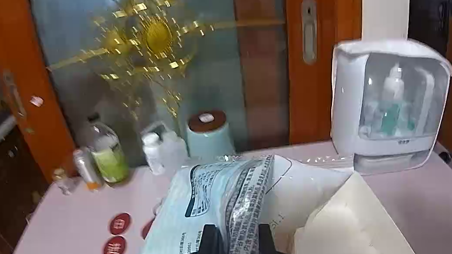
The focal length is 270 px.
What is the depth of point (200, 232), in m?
0.122
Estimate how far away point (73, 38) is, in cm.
50.9
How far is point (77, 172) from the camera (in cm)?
68.6
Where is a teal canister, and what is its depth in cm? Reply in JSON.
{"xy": [210, 140], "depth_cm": 57.3}
